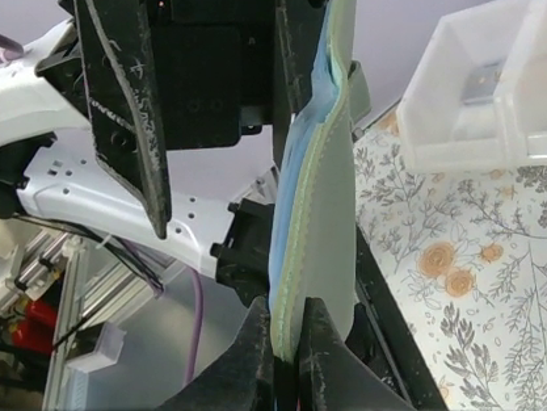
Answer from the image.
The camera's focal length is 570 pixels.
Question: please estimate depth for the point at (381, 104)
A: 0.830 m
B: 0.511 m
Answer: A

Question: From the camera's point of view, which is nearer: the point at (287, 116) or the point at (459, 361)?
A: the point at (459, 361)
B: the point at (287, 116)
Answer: B

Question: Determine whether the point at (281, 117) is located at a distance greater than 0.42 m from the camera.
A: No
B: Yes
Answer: A

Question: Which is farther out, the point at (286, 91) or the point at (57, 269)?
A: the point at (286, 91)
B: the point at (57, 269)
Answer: B

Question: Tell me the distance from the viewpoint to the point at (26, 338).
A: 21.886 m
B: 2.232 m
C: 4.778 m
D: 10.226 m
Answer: B

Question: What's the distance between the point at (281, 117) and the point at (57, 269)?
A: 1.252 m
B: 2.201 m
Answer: A

